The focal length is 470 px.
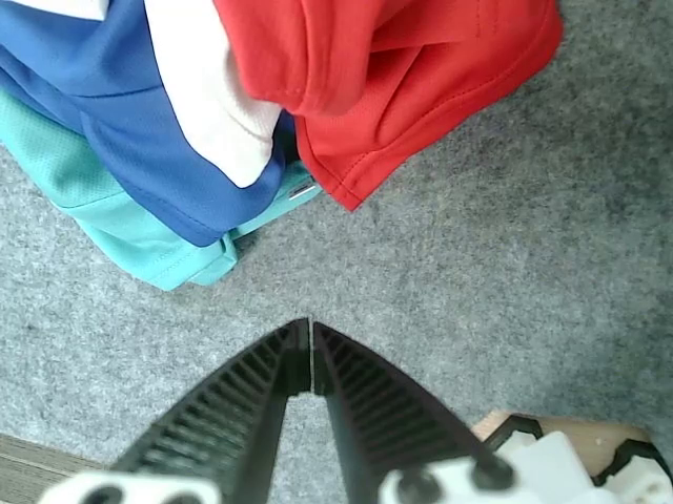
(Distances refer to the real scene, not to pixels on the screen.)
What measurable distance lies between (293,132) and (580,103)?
12.7 cm

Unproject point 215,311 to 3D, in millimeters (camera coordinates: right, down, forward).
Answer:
(-66, 32, 263)

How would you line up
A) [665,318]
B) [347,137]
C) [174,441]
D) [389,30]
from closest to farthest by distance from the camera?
[174,441]
[389,30]
[347,137]
[665,318]

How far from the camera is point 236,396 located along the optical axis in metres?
0.099

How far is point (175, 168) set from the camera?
19.2cm

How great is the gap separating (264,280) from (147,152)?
0.092 metres

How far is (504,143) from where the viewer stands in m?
0.219

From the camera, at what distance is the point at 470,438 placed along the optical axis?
85mm

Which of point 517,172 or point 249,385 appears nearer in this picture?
point 249,385

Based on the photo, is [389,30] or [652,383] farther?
[652,383]

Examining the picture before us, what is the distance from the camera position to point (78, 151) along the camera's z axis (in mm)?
204

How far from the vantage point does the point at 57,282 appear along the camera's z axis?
11.05 inches

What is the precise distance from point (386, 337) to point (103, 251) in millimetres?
152

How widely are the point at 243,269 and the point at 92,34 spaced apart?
0.130 meters

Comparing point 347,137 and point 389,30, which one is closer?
point 389,30

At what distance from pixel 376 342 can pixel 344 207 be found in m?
0.073

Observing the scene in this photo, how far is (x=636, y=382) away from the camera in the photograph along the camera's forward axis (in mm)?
226

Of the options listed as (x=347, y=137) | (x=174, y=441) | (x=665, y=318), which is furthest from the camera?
(x=665, y=318)

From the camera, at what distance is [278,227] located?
0.812 feet

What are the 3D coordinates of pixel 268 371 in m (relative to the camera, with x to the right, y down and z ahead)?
(-0.015, 0.027, 0.109)

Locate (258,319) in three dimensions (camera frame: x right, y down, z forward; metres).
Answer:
(-0.042, 0.037, 0.259)

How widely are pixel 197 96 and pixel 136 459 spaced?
0.100 m

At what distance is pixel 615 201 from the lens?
215 millimetres
